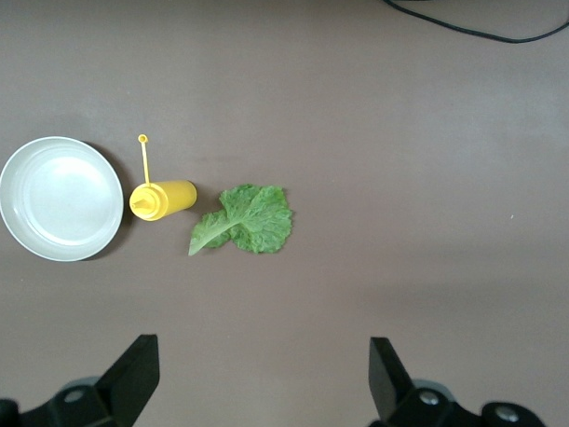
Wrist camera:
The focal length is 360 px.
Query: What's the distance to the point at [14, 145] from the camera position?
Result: 58.8 cm
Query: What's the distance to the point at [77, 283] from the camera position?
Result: 61.2 cm
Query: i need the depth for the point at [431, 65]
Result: 55.3 cm
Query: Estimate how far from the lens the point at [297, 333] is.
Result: 60.9 cm
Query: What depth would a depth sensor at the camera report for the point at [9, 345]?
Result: 62.8 cm
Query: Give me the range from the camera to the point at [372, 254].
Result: 59.0 cm
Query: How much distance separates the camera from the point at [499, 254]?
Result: 58.3 cm
